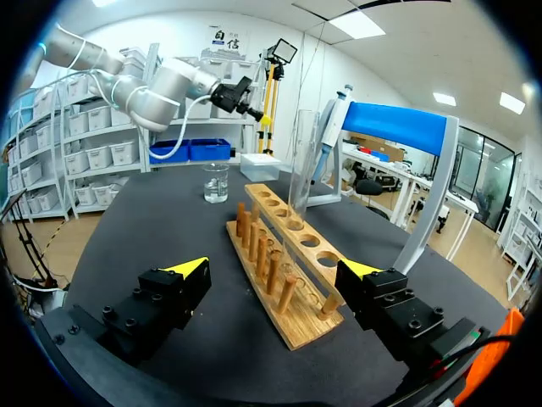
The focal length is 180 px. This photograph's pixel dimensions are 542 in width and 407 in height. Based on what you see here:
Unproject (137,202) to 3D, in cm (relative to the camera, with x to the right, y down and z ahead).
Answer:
(-35.5, 1.1, 36.3)

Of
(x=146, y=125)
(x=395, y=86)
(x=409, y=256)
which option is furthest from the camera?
(x=395, y=86)

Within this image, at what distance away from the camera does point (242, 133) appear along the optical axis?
221.3 cm

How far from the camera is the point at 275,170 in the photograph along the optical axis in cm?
59.5

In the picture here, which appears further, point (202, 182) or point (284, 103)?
point (284, 103)

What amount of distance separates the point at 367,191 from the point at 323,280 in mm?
1532

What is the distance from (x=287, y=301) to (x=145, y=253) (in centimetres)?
23.4

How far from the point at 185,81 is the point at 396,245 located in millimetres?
589

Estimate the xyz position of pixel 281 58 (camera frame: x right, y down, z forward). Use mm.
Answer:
(68, -1376, 1363)

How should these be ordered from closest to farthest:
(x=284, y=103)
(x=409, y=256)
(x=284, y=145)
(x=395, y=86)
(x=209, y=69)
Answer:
(x=409, y=256), (x=209, y=69), (x=284, y=103), (x=284, y=145), (x=395, y=86)

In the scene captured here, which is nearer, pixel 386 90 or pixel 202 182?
pixel 202 182

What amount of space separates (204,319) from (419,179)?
1882mm

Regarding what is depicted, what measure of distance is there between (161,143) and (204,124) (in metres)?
0.601

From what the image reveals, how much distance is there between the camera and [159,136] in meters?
1.799

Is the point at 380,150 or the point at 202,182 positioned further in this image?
the point at 380,150

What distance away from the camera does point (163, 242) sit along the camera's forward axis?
10.21 inches

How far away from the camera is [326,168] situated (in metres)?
2.992

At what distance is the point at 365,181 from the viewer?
144.2 centimetres

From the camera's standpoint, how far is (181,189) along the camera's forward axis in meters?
0.463

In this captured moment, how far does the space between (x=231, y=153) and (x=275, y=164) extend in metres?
1.432

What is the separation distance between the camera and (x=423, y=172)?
160.83 inches

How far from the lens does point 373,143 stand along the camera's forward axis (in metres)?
2.784

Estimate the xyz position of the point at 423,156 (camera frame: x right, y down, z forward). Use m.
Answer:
(4.595, -1.281, 3.961)
